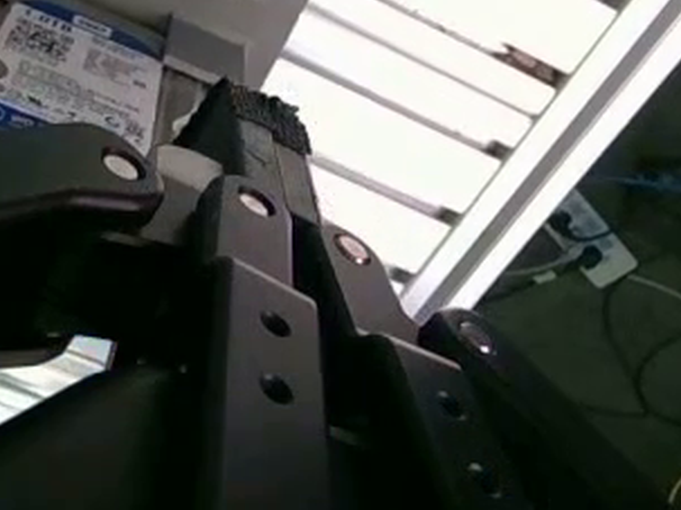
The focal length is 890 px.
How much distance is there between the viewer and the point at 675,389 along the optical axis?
5.574 ft

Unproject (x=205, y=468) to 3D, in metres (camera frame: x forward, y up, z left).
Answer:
(0.074, -0.017, 0.011)

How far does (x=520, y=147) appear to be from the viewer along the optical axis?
16.28 inches

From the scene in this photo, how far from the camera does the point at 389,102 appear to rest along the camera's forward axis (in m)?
0.394

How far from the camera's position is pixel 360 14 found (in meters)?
0.368

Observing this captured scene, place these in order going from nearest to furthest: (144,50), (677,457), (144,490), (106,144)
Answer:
(144,490), (106,144), (144,50), (677,457)

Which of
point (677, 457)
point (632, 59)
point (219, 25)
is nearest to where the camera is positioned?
point (219, 25)

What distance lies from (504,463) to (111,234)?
0.052 metres

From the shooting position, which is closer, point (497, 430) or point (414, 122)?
point (497, 430)

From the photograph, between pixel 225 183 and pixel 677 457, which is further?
pixel 677 457

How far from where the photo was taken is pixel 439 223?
43.5 cm

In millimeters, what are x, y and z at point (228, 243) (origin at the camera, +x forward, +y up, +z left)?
(111, 1, 14)

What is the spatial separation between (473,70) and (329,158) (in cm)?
7.3

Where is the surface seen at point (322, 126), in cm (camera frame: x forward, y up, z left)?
(39.7, 5.7, 0.8)

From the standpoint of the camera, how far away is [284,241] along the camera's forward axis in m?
0.123

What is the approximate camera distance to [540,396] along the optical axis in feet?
0.408

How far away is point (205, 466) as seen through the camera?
0.074 meters

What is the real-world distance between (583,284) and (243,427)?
150.8 cm

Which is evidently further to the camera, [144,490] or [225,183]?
[225,183]

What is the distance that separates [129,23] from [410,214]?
0.531ft

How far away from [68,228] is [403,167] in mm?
318

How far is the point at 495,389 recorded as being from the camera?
119 mm

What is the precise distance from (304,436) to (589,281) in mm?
1500
